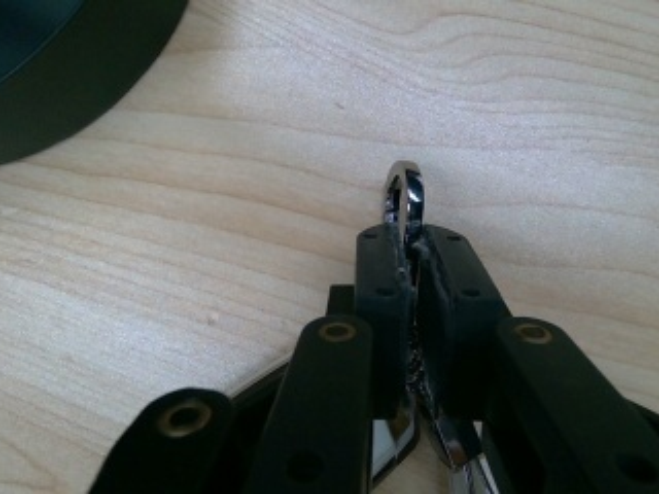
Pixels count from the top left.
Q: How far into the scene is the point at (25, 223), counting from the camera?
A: 13 cm
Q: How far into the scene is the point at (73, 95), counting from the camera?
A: 12 cm
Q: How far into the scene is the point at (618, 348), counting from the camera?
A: 12 cm
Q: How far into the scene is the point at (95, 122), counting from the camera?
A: 13 cm
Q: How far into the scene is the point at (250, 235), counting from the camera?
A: 13 cm
